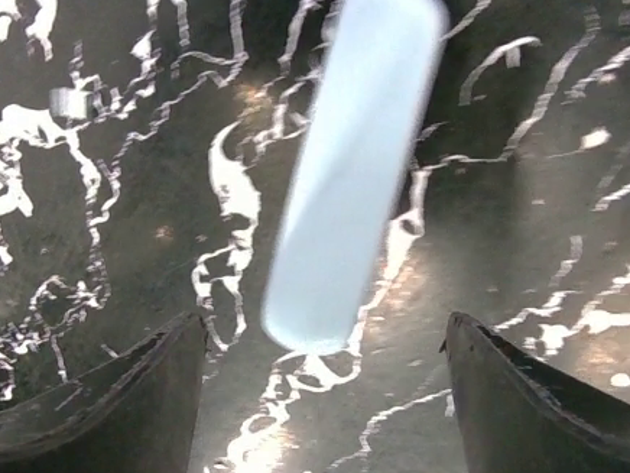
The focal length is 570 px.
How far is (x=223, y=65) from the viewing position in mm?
193

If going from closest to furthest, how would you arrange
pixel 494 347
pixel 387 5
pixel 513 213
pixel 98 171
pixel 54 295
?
pixel 494 347 → pixel 387 5 → pixel 513 213 → pixel 98 171 → pixel 54 295

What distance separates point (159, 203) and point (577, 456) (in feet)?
0.575

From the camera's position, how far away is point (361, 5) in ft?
0.471

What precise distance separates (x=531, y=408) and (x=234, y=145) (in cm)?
14.3

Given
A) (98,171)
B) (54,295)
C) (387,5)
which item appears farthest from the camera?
(54,295)

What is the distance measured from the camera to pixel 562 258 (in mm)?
191

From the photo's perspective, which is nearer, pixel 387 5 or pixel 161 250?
pixel 387 5

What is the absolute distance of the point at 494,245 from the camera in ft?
0.639

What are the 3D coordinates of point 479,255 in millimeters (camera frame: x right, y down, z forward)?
(58, 7, 197)

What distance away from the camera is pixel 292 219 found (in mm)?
157

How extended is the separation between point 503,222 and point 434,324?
0.152ft

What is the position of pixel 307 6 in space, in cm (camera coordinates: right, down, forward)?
(-0.2, -7.3, 18.1)

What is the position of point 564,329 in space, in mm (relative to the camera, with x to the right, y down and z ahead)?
(90, 33, 200)

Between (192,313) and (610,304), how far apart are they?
15.6 centimetres

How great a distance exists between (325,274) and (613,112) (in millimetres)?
104

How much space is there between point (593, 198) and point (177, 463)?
0.491 feet

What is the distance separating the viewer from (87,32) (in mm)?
198

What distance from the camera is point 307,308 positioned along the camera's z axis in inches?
6.31

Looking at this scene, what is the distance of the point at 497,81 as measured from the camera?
178 millimetres

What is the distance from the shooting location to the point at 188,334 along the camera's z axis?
131 millimetres

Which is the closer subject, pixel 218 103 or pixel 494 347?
pixel 494 347

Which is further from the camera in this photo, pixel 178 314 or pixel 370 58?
pixel 178 314
